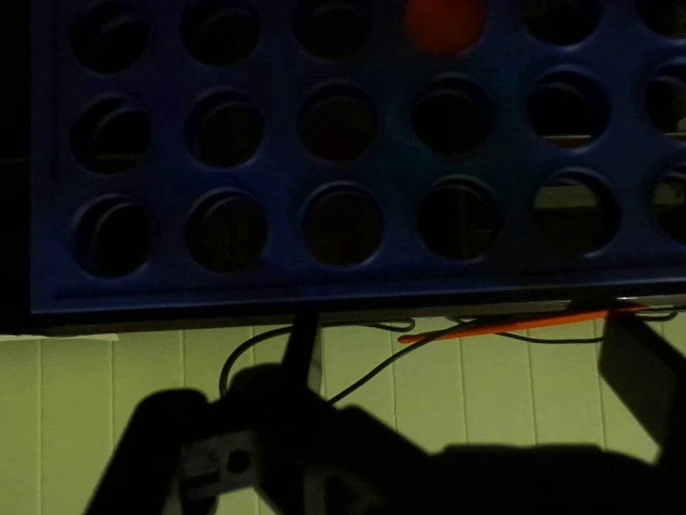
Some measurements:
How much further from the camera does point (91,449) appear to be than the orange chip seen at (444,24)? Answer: ~45.5 cm.
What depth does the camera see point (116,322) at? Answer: ~16.4 cm.
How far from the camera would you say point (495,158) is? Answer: ~15.7 cm.
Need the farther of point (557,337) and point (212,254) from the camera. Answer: Point (557,337).
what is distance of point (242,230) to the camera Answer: ~16.8 cm.
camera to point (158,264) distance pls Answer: ~16.1 cm.
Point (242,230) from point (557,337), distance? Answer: ~54.2 cm.
